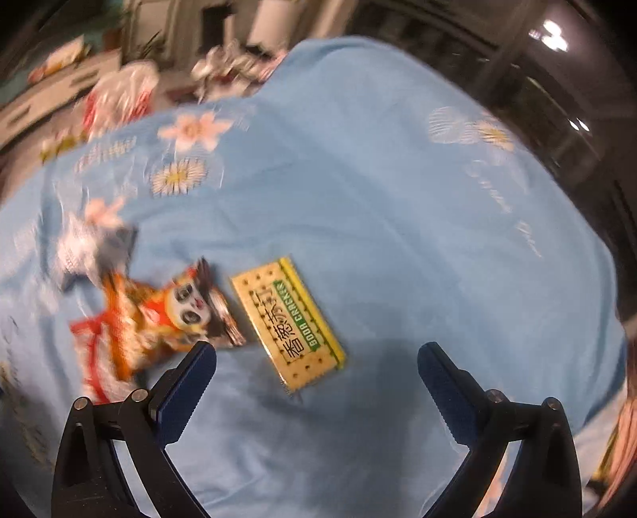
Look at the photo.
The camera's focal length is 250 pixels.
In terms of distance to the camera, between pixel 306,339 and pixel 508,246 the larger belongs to pixel 508,246.
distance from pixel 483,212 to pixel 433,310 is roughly 147 mm
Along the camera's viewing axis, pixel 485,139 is 243 mm out.
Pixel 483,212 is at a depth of 259 mm.
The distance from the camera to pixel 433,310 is 250 mm.
